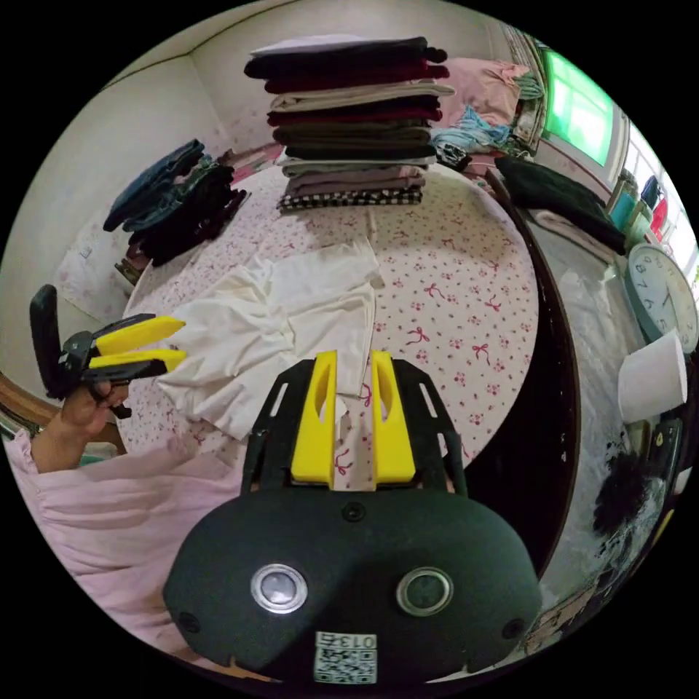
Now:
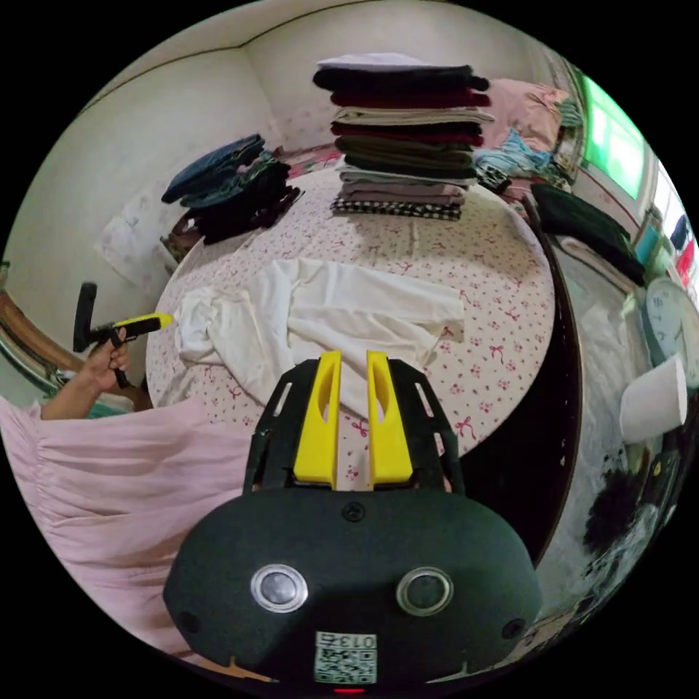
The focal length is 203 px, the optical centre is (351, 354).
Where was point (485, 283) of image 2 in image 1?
[458, 272]
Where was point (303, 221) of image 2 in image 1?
[249, 227]
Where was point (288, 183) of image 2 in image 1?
[233, 186]
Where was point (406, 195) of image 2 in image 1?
[359, 182]
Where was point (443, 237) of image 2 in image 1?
[405, 224]
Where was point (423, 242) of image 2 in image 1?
[383, 233]
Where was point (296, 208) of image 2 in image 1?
[242, 213]
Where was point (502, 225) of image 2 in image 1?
[468, 203]
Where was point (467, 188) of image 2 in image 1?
[426, 167]
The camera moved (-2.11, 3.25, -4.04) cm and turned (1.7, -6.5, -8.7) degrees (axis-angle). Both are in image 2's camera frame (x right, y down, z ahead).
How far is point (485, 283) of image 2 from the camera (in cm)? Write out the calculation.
Match in image 1: (458, 272)
Lens distortion: too large to triangulate
Depth ≈ 28.8 cm
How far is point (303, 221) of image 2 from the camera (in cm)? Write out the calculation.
Match in image 1: (249, 227)
Lens distortion: too large to triangulate
Depth ≈ 47.9 cm
